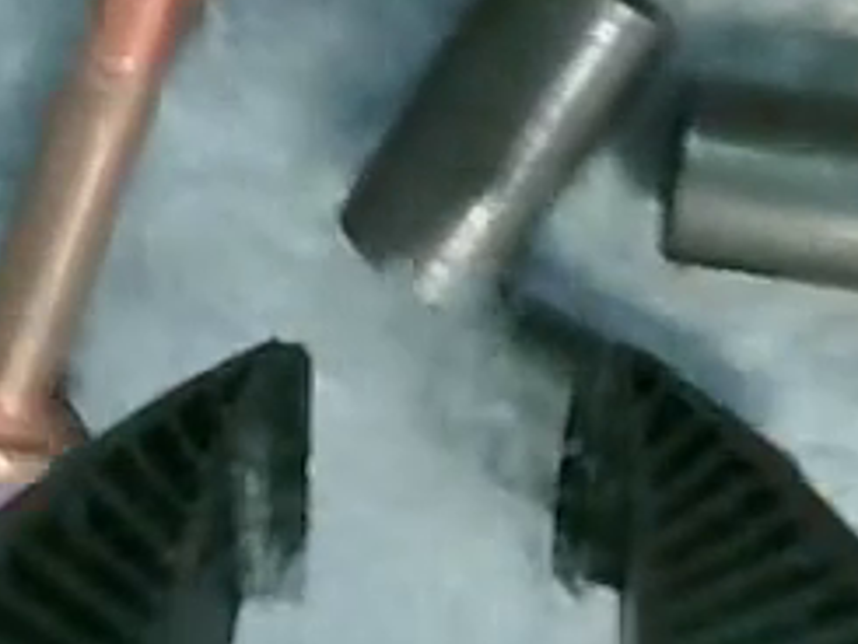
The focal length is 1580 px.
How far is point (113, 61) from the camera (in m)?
0.15
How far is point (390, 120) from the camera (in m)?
0.16
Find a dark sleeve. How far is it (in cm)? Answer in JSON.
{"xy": [499, 169], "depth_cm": 14.4}
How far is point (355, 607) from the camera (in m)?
0.17
